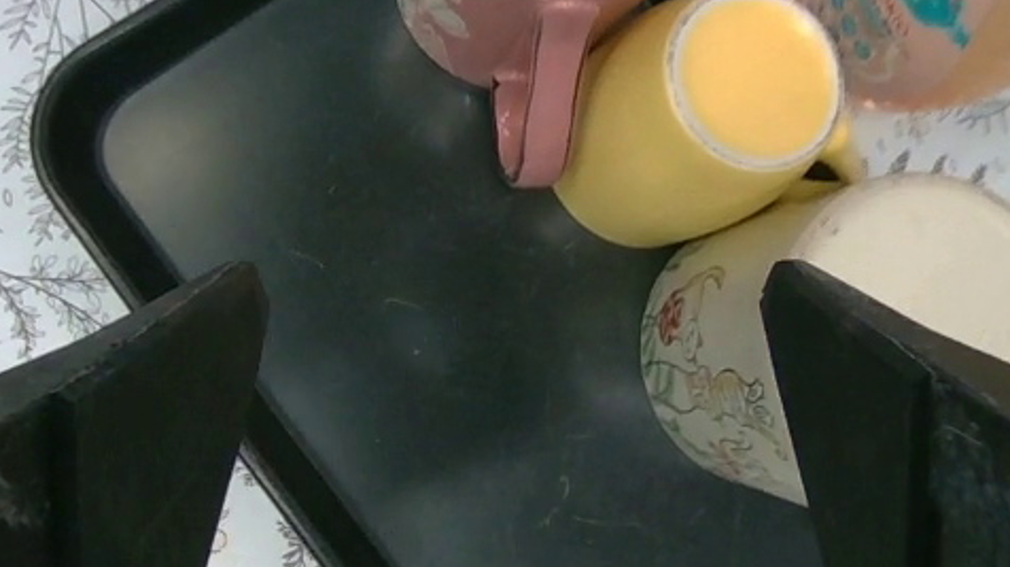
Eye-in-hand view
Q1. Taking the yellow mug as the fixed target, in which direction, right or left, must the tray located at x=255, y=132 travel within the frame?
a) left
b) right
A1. b)

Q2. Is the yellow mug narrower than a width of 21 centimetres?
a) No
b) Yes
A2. b)

